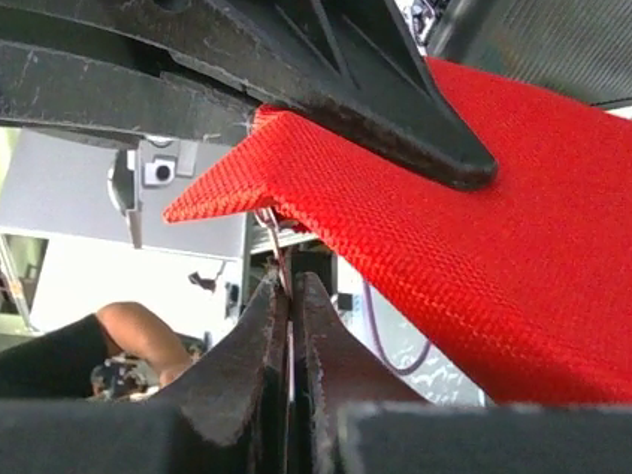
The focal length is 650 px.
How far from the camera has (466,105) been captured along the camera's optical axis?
0.538ft

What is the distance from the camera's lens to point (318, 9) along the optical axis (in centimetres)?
15.7

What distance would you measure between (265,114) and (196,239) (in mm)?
2511

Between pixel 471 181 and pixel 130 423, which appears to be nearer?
pixel 130 423

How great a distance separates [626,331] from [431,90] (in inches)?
2.75

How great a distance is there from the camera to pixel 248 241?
8.591 ft

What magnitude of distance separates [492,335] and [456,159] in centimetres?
4.0

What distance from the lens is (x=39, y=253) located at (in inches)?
130.45

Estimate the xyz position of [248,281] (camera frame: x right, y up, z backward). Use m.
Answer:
(-0.264, -0.171, -2.528)

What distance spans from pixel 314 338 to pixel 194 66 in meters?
0.077

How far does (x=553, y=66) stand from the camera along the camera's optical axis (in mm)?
302

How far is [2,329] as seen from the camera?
4791 millimetres

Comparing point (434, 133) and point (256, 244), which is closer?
point (434, 133)

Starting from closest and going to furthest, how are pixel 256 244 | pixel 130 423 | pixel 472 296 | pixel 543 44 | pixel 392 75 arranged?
1. pixel 130 423
2. pixel 472 296
3. pixel 392 75
4. pixel 543 44
5. pixel 256 244

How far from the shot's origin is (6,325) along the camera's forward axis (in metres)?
4.807

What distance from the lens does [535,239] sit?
0.419 ft

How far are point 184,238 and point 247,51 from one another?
8.273 ft

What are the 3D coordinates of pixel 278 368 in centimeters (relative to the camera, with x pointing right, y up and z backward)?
(-0.5, -1.8, -9.2)

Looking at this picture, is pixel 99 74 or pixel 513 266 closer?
pixel 513 266

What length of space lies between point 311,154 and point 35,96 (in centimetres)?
7.2

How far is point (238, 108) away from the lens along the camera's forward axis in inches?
5.84

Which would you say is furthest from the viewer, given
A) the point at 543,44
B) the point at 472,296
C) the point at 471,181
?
the point at 543,44

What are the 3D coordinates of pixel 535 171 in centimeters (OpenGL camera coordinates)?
(4.9, 1.5, -14.4)
